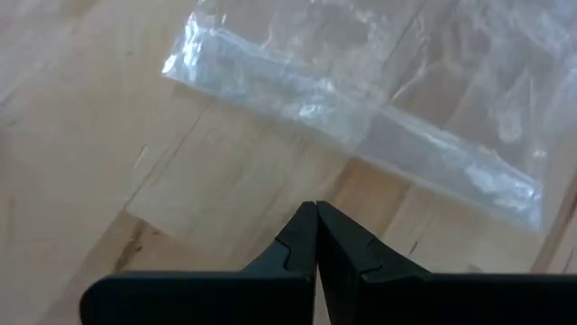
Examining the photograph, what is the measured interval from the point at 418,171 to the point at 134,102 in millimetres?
111

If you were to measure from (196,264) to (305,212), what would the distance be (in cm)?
4.3

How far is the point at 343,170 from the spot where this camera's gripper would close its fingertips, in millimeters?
21

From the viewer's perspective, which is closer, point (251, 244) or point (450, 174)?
point (251, 244)

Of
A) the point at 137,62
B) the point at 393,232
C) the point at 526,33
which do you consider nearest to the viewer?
the point at 137,62

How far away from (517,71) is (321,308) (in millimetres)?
141

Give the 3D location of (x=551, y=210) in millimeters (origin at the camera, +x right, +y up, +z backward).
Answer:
(128, -22, -142)

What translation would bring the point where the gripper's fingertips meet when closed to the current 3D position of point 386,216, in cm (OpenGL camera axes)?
(2.9, -0.2, -0.9)

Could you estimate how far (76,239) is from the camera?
9.1 centimetres

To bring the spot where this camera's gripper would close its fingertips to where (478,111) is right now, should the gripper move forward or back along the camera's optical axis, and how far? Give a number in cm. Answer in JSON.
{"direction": "forward", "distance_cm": 2.2}

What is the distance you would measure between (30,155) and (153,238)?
0.044 metres

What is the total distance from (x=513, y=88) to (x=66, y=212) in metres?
0.189

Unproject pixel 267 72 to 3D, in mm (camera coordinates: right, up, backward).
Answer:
(-8, 34, -107)

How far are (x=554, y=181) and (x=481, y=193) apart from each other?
46 mm

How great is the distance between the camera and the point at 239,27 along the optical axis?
0.105m

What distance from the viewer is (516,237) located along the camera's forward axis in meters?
0.136

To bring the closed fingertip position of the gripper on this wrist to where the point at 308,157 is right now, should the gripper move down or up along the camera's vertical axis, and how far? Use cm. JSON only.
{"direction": "up", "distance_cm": 2.2}

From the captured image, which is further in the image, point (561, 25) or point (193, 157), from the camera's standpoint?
point (561, 25)

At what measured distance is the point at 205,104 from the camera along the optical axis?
0.332ft

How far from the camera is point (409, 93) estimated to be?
0.122 metres

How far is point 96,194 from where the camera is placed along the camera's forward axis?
92 mm

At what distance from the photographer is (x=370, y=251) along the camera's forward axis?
67 mm

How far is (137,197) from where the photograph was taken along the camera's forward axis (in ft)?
0.314

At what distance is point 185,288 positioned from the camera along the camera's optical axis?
0.111 ft

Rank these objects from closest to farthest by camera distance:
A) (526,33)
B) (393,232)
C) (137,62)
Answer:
(137,62) → (393,232) → (526,33)

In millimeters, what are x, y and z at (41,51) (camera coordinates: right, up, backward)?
(-76, 35, -89)
